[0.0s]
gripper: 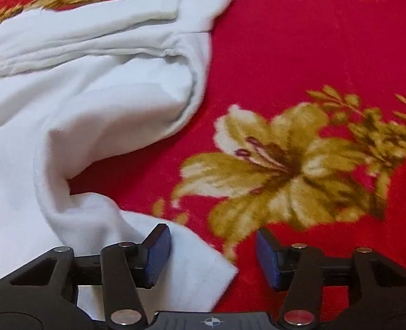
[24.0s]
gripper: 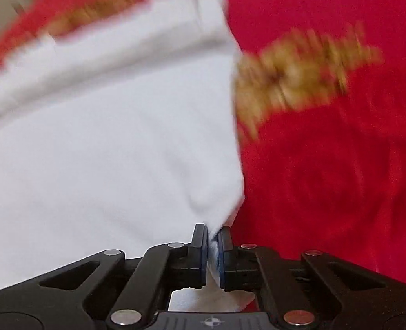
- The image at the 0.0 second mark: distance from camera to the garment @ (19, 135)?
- 0.216 metres
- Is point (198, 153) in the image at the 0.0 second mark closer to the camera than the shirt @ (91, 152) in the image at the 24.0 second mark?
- yep
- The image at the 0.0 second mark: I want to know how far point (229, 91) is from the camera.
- 0.252 metres
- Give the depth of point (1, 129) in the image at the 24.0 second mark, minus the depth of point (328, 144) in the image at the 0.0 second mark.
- 0.185 metres
